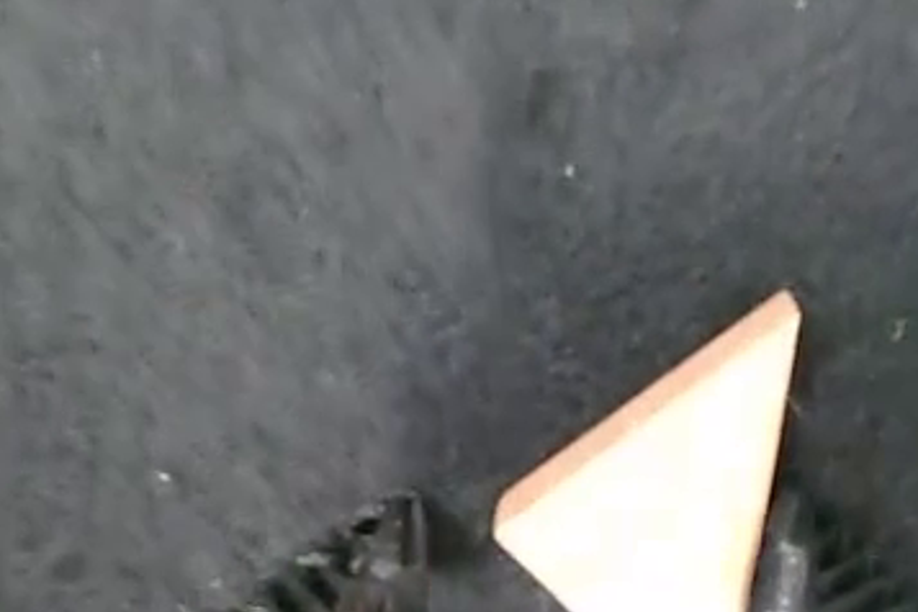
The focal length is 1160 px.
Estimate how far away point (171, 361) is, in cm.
11.9
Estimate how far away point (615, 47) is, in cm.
10.3
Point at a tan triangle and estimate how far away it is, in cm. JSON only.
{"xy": [636, 525], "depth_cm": 11.6}
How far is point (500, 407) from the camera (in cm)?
11.9
